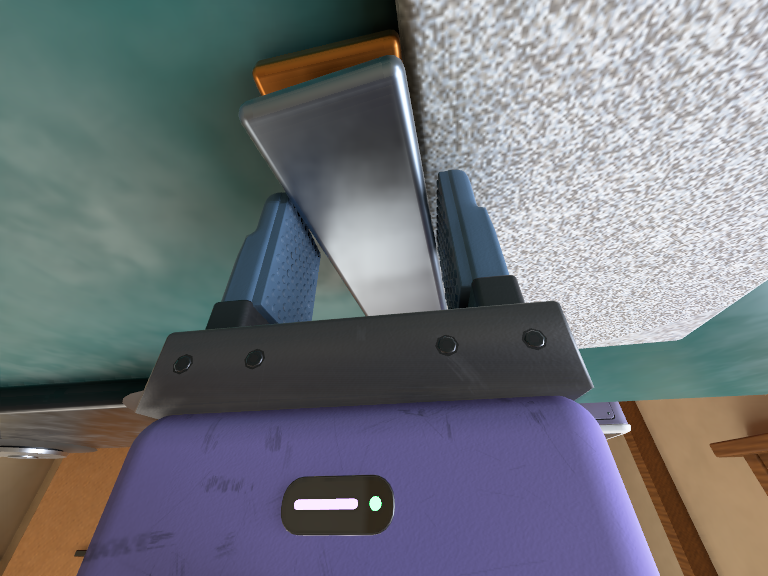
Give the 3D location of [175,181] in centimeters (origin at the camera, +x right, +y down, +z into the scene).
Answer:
(-9.8, -5.0, 14.1)

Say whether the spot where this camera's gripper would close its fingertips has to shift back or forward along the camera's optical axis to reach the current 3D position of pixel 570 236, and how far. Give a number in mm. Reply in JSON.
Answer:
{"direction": "forward", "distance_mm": 30}

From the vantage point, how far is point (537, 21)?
8.6 cm

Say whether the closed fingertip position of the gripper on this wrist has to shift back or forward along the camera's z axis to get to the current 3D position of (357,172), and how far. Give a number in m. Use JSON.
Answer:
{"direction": "back", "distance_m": 0.028}

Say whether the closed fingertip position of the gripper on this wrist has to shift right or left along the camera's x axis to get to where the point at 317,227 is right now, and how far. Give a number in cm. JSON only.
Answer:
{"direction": "left", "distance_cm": 2.1}

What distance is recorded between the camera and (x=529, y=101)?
0.339ft

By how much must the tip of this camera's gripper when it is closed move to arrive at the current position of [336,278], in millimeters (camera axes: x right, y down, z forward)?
(-27, 23, 78)

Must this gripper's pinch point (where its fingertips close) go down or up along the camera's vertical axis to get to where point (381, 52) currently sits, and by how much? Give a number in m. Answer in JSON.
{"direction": "up", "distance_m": 0.044}

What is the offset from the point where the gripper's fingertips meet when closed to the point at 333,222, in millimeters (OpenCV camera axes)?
(-14, 4, -10)

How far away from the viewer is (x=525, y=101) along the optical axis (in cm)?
10.3

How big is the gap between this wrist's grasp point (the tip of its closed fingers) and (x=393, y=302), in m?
0.056

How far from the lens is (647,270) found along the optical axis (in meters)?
0.184

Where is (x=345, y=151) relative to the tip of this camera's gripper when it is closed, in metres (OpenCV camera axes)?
(-0.007, -0.013, -0.034)

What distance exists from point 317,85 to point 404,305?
0.376 ft

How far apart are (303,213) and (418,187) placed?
44mm

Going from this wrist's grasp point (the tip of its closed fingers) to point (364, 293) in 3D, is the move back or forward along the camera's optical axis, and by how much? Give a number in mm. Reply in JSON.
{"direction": "forward", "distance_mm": 32}

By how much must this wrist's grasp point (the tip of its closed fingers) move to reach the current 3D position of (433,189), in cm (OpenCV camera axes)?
(2.7, -1.4, 0.5)

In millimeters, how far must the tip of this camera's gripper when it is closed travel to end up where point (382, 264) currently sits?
23

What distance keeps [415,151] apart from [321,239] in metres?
0.053

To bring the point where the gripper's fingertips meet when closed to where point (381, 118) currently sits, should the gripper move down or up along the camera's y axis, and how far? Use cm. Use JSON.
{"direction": "up", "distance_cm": 1.9}
